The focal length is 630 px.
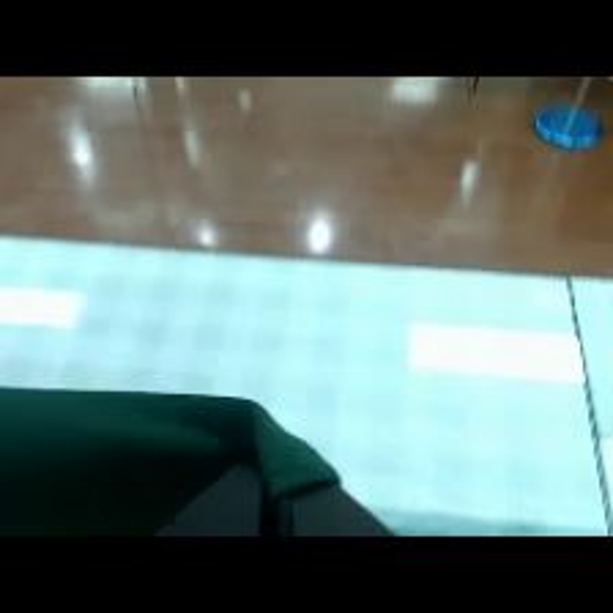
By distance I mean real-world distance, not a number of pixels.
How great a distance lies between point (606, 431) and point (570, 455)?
5.6cm

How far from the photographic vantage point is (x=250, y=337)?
0.839m

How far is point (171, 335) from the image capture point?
84.5cm

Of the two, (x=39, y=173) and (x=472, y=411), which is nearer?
(x=472, y=411)

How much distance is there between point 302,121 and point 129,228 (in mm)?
384

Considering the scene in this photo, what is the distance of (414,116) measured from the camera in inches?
44.19

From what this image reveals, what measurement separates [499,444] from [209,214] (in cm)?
54.2

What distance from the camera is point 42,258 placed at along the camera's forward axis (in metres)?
0.933

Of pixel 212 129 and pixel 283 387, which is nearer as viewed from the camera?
pixel 283 387

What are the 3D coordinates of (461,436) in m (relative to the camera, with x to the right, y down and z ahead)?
(0.230, 0.114, 0.742)

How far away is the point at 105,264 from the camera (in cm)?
92.4

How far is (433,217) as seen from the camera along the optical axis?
38.01 inches

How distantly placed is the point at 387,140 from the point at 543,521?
2.232ft

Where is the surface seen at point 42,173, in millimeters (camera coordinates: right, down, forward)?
(-374, -279, 1050)

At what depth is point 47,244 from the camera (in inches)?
37.37

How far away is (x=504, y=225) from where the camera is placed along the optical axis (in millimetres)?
950

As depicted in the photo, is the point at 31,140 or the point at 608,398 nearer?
the point at 608,398

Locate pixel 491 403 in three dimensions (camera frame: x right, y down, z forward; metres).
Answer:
(0.275, 0.077, 0.767)

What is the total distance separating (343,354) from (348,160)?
0.401 meters

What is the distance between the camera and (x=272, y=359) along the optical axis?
81.7 centimetres

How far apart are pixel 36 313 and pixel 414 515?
22.23 inches
